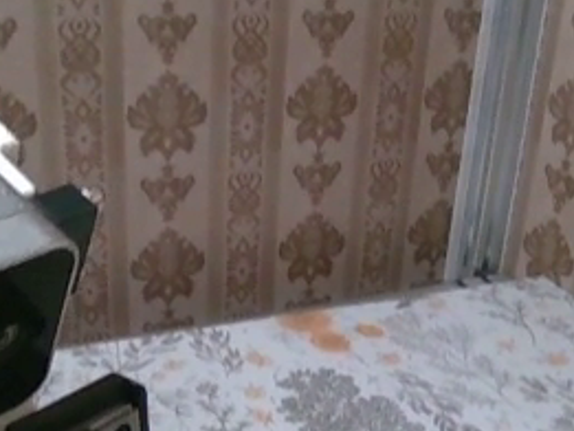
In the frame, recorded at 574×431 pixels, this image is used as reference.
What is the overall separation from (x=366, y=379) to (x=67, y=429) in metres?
0.471

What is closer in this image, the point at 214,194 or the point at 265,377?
the point at 265,377

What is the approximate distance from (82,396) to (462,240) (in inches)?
28.51

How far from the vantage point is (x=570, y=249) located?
796mm

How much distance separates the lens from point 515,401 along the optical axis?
0.625 meters

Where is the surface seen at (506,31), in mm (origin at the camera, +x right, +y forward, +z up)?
(199, 804, 166)

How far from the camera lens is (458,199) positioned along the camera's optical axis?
0.870m

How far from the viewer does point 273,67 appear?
2.426 ft

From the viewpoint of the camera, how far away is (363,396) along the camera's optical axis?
24.26 inches

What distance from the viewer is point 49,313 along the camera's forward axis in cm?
14.4

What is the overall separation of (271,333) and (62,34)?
286 millimetres

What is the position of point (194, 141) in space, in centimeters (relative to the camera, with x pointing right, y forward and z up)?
(-7.9, 73.2, 6.2)

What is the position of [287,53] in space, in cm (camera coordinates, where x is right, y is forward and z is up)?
(-0.1, 74.0, 13.6)

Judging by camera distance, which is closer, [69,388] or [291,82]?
[69,388]

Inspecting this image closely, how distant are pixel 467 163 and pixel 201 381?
1.230 ft

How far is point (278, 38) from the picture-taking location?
0.732m

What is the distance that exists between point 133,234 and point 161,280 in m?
0.054

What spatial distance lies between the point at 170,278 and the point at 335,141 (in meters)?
0.194

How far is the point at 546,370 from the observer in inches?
26.33

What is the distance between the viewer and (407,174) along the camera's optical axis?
2.751ft
